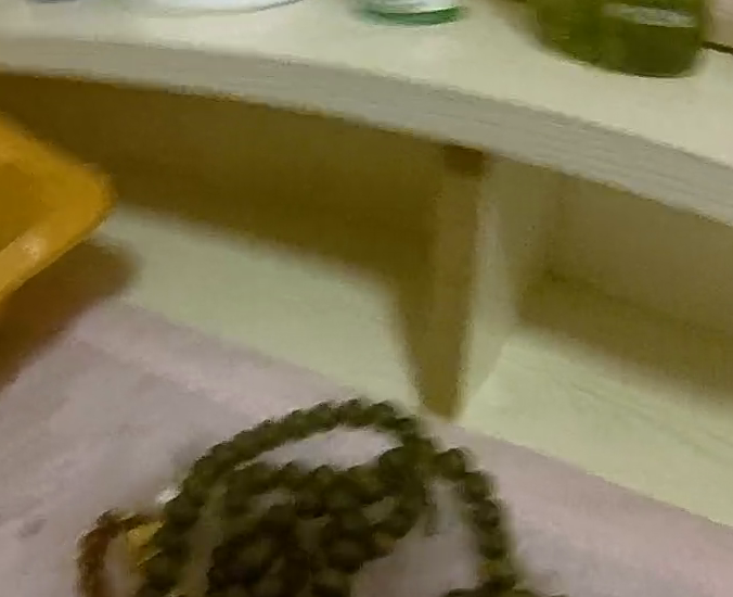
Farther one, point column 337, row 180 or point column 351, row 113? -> Farther: point column 337, row 180
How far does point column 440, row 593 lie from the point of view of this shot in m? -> 0.149 meters from the camera.
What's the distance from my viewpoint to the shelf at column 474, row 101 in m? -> Around 0.150 meters.
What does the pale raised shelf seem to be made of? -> Painted or pale wood
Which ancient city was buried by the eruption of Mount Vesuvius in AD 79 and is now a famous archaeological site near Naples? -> Pompeii was buried by the eruption of Mount Vesuvius in AD 79.
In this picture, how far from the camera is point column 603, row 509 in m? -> Roughly 0.169 meters from the viewpoint.
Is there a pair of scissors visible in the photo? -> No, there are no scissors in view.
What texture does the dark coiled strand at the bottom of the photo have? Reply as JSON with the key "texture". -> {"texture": "beaded"}
